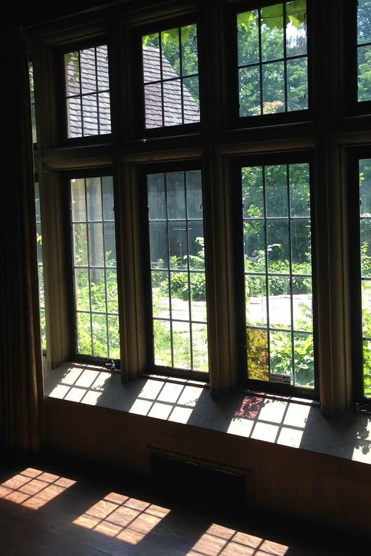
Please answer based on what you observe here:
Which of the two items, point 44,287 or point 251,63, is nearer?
point 251,63

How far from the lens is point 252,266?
437 cm

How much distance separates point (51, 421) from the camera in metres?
5.18

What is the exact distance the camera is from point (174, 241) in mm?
4727

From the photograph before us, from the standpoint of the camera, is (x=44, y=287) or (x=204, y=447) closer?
(x=204, y=447)

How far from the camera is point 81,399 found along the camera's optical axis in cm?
496

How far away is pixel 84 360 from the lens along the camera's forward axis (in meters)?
5.38

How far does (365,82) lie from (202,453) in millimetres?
2573

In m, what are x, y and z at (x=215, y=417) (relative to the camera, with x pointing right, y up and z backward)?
(0.20, -0.94, -4.29)

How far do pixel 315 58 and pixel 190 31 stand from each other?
41.9 inches

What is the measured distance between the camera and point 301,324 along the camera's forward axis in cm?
420

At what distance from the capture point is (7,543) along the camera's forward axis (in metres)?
3.88

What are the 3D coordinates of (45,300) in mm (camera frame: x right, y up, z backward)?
(-1160, -184, -5320)

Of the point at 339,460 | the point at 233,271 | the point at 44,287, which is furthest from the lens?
the point at 44,287

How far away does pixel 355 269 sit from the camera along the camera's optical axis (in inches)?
155

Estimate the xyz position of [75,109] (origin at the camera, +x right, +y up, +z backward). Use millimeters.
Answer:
(-891, 1363, -5184)

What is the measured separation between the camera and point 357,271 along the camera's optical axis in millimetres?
3936

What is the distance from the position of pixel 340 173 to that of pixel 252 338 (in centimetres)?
129

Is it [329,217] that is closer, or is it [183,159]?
[329,217]

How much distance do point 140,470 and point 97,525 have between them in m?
0.69

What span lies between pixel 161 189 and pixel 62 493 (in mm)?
2300

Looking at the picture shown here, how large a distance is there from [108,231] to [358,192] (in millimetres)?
2035

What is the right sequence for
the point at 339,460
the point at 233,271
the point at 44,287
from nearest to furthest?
the point at 339,460, the point at 233,271, the point at 44,287
